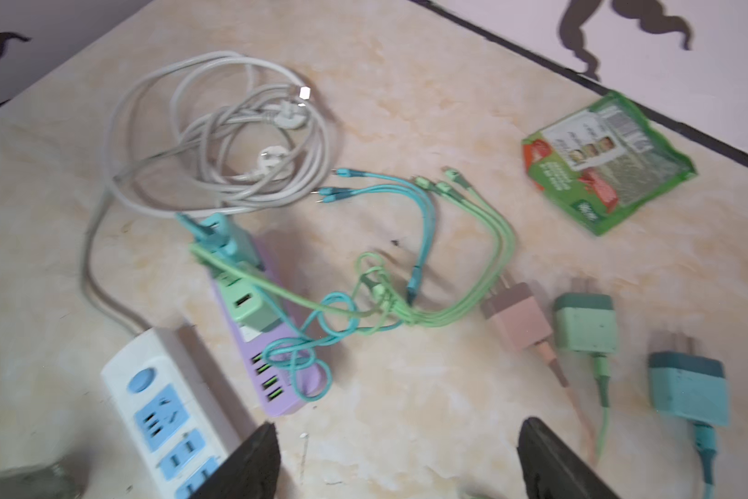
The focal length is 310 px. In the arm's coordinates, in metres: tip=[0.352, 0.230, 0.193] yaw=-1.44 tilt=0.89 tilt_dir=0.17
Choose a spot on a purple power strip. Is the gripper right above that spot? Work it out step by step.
Purple power strip: at (278, 399)
Where the gripper would land: (405, 417)
Offset right in the picture ≈ -0.098 m
Offset up in the picture ≈ 0.014 m
Picture right, in the arm's axes = (cos(yaw), sin(yaw)) = (cos(-1.44), sin(-1.44)) = (0.130, -0.991)
Picture up, in the arm's axes = (-sin(yaw), cos(yaw)) = (0.991, 0.130)
Move = offset right · picture right + offset up · picture up = -0.098 · (0.130, -0.991) + 0.014 · (0.991, 0.130) = (0.001, 0.099) m
New position = tip + move = (0.352, 0.230) + (0.001, 0.099) = (0.353, 0.329) m
Distance to move = √(0.001² + 0.099²) = 0.099 m
Lined up (within 0.02 m)? 0.099 ≥ 0.02, so no
